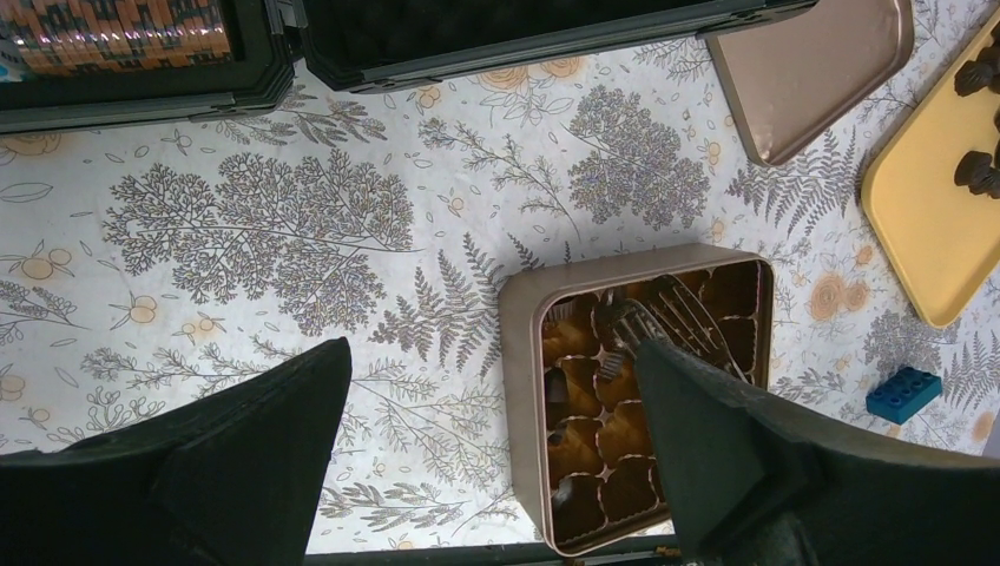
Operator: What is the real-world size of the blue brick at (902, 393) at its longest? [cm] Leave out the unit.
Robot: 6.8
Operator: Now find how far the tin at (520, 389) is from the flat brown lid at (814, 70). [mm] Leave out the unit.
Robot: 340
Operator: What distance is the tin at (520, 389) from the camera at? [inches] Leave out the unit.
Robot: 13.0
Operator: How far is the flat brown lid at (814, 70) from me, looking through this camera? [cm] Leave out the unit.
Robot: 39.5
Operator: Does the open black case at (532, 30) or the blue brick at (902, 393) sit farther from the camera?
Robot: blue brick
